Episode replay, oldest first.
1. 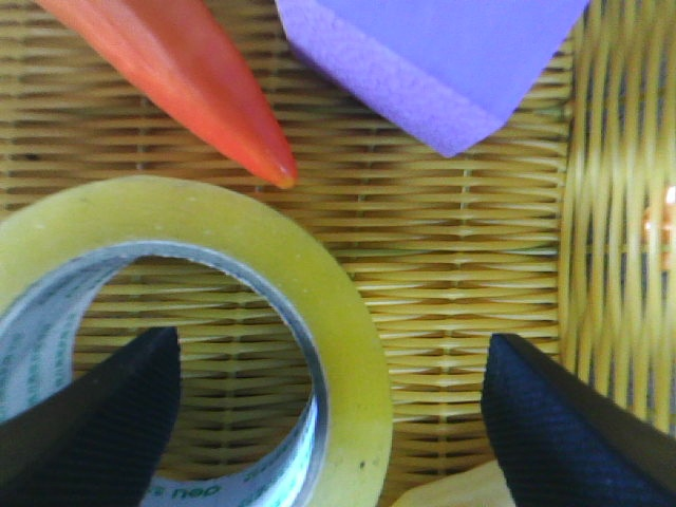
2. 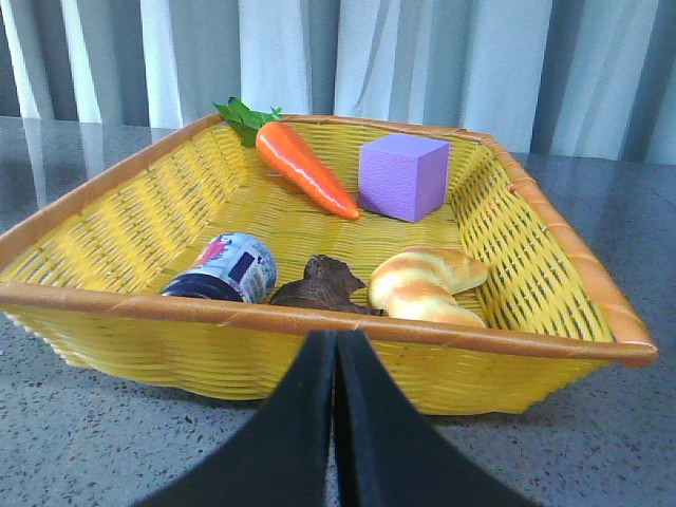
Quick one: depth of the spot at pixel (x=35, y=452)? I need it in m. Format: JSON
{"estimate_m": 0.234}
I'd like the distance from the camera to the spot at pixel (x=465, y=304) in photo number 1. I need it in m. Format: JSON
{"estimate_m": 0.175}
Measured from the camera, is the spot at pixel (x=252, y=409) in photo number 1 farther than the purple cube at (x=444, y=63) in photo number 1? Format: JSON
{"estimate": true}
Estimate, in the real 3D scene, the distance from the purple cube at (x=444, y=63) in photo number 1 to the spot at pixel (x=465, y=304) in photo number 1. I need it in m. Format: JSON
{"estimate_m": 0.090}
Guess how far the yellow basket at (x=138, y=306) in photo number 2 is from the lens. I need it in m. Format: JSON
{"estimate_m": 0.203}
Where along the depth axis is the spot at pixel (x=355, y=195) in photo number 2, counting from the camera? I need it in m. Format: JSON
{"estimate_m": 0.508}
